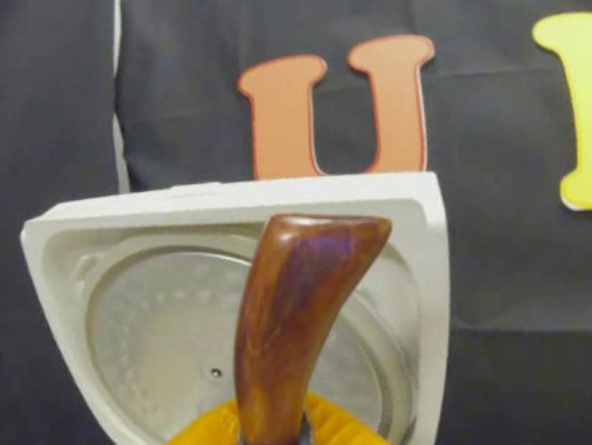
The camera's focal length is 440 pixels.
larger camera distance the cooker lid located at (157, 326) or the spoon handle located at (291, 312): cooker lid
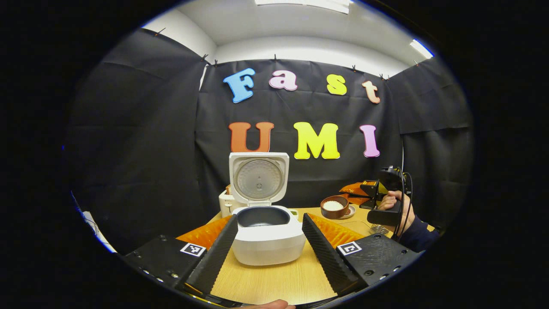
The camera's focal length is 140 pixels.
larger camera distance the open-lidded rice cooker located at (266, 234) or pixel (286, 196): pixel (286, 196)
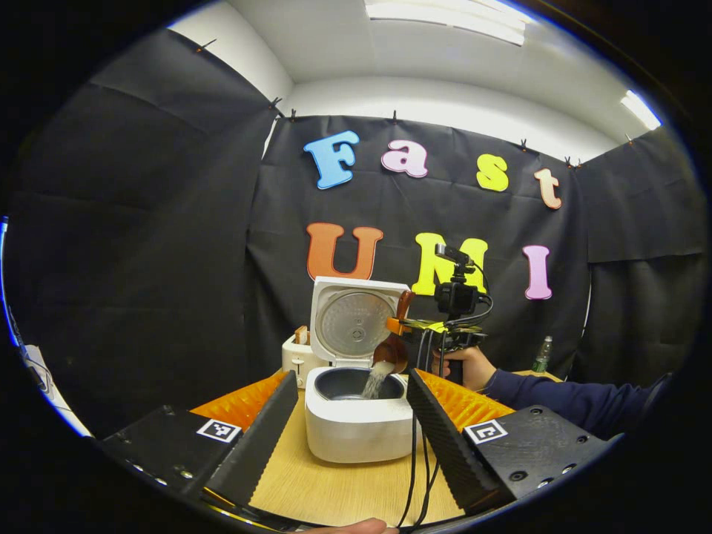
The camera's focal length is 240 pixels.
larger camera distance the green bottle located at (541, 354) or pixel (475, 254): pixel (475, 254)
